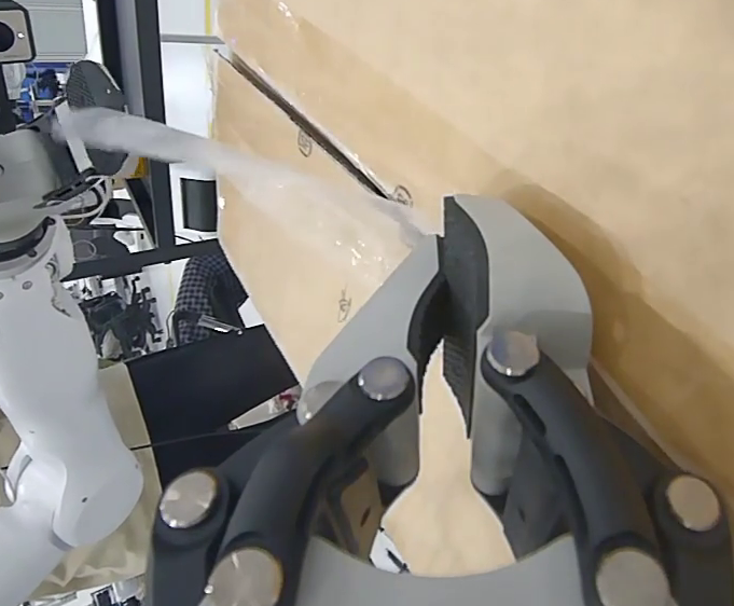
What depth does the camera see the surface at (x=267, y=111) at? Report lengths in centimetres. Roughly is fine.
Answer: 20 cm.
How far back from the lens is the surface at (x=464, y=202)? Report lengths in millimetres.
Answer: 101 mm.
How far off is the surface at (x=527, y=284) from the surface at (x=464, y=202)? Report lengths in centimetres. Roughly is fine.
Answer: 2 cm.
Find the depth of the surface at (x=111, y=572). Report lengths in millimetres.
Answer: 919 mm.
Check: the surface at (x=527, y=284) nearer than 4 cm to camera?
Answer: No.
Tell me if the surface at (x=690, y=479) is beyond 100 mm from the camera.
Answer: No.
